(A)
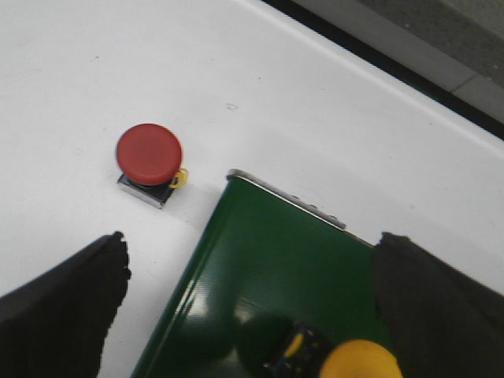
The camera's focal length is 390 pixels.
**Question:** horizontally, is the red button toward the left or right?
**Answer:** left

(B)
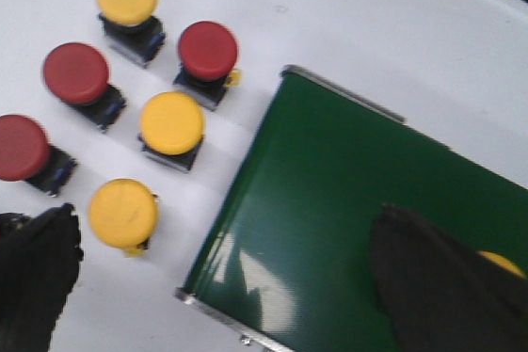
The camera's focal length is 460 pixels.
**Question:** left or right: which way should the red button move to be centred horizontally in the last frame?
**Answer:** right

